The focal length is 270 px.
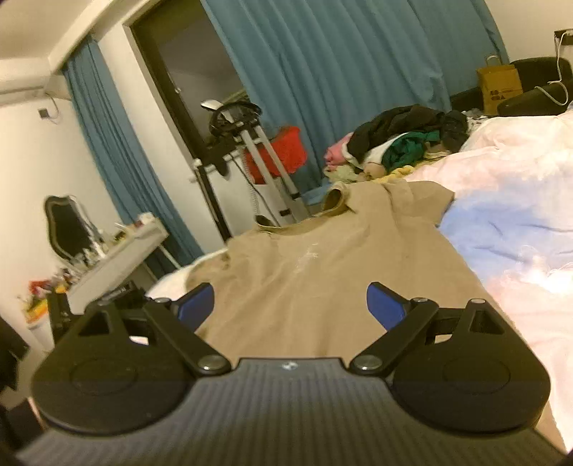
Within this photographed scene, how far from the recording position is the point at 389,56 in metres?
1.23

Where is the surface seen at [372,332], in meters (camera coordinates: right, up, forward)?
(0.094, -0.124, 0.281)

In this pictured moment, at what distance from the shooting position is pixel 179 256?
1.96 metres

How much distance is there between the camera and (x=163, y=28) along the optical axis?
147.0cm

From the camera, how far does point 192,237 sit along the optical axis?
6.568 feet

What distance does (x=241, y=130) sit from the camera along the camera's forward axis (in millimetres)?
1056

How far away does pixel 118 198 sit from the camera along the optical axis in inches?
71.47

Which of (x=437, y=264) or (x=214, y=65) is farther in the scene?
(x=214, y=65)

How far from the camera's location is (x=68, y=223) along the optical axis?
1.34m

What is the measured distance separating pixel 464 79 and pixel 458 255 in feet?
5.01

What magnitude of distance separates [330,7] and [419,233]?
4.925ft

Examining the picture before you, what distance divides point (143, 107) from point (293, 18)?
1249 millimetres

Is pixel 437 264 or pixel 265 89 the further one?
pixel 265 89

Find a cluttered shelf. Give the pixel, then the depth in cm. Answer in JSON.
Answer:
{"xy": [118, 255], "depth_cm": 134.9}

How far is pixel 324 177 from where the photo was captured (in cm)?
149.5

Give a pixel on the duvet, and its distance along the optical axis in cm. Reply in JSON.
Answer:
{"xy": [519, 215], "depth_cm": 29.8}

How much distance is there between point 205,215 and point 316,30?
1.49 m

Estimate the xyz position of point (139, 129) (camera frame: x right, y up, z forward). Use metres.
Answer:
(-1.173, 0.736, 1.715)

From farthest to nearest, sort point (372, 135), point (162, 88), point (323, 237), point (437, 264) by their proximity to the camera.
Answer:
1. point (162, 88)
2. point (372, 135)
3. point (323, 237)
4. point (437, 264)
